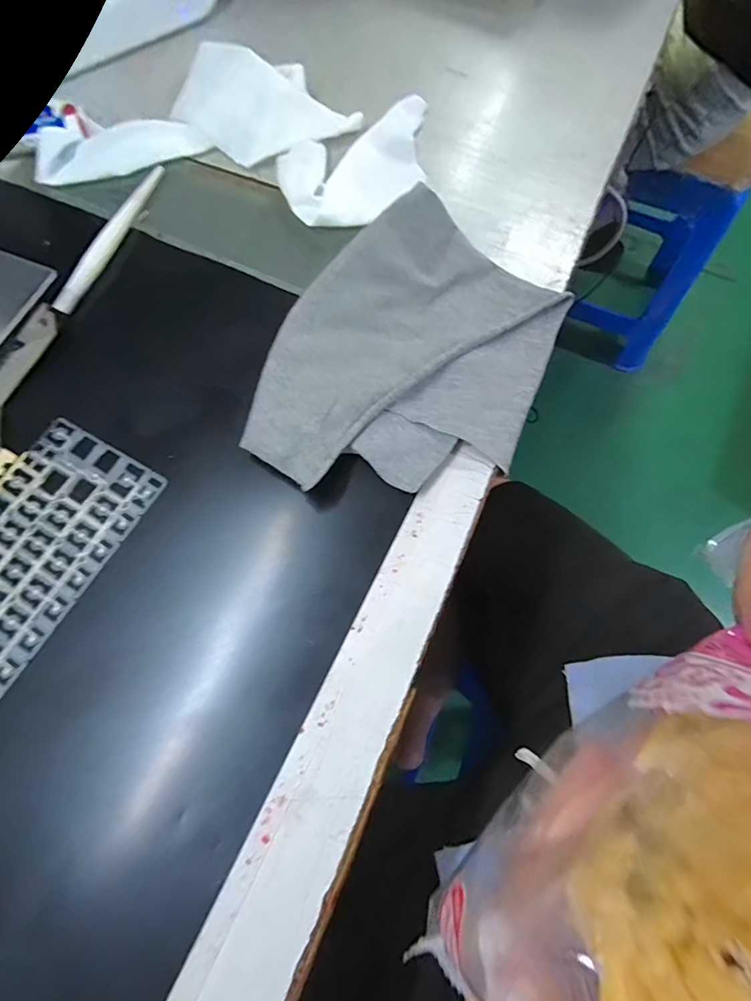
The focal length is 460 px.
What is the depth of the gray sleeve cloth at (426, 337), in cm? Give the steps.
Edge pixels: (431, 189), (251, 455)
Physical size ≈ 17.3 cm
Size in pixels = √((431 - 251)² + (455 - 189)²) = 321 px
Depth = focal length × physical size / size in pixels = 460 × 17.3 / 321 = 24.8 cm
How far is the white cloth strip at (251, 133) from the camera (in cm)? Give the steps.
Edge pixels: (46, 128), (415, 185)
Physical size ≈ 25.0 cm
Size in pixels = √((415 - 46)² + (185 - 128)²) = 373 px
Depth = focal length × physical size / size in pixels = 460 × 25.0 / 373 = 30.8 cm
